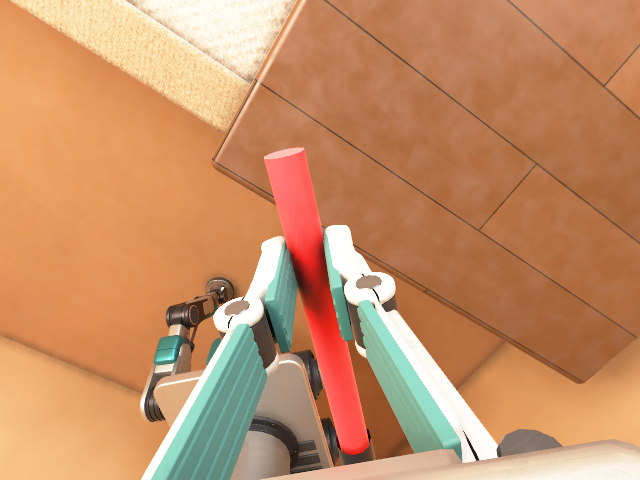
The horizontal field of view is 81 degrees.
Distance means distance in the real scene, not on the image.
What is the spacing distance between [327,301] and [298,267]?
2.3 centimetres

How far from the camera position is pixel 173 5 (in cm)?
57.3

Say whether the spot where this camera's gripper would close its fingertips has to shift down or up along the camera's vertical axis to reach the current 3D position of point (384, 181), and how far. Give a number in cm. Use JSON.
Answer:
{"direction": "up", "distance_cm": 11.0}

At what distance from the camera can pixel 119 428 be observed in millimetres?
1308

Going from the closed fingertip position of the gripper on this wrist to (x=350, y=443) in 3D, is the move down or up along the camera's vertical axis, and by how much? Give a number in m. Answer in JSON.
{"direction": "down", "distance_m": 0.104}

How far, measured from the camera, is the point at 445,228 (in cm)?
65.8

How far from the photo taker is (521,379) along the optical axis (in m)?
1.282

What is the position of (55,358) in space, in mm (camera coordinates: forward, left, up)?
(1379, 966, -433)

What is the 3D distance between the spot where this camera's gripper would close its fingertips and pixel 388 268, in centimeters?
53.3

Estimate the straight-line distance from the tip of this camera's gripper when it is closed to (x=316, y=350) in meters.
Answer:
0.050

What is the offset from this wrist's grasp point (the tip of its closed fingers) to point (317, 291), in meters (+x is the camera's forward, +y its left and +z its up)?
(0.005, -0.003, -0.011)

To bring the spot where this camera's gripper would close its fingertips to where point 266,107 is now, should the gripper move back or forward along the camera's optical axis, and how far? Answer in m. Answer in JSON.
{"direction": "forward", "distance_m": 0.398}

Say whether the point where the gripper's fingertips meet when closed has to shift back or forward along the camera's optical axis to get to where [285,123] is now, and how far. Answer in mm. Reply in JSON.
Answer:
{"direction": "forward", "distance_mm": 408}

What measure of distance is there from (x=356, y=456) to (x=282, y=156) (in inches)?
6.97

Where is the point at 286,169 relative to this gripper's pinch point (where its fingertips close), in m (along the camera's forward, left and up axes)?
(-0.018, 0.009, 0.042)

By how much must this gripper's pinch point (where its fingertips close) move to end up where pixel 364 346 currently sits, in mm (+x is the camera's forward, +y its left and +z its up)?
(-45, -19, -22)

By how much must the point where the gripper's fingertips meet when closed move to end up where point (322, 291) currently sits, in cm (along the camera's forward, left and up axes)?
(0.6, -0.6, -1.1)

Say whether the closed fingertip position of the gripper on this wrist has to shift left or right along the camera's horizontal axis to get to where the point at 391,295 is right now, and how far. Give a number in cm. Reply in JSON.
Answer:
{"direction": "right", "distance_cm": 2.7}

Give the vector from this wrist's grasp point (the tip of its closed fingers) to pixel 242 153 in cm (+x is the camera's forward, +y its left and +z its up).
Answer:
(42.4, 11.8, 15.0)
